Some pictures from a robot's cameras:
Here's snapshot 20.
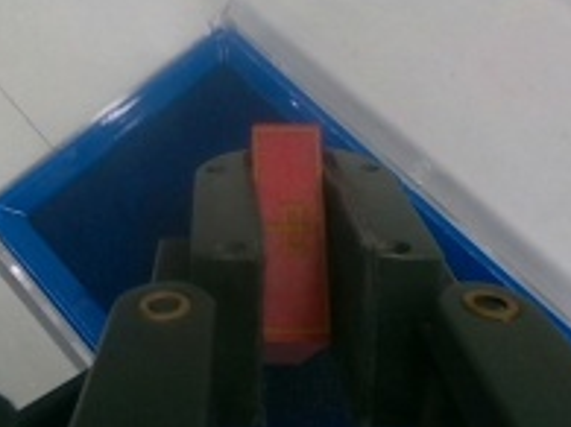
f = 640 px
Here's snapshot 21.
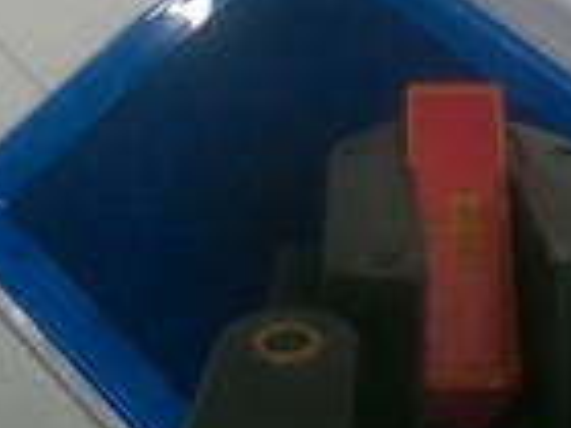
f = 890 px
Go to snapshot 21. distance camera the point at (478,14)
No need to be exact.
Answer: around 136 millimetres
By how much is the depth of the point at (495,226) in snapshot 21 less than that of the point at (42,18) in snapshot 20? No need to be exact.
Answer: 95 millimetres
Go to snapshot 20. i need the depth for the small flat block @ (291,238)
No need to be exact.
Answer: around 95 millimetres
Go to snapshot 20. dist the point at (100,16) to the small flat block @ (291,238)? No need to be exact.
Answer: around 129 millimetres
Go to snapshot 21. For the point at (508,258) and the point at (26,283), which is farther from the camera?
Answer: the point at (26,283)
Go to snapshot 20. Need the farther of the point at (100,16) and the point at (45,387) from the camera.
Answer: the point at (100,16)
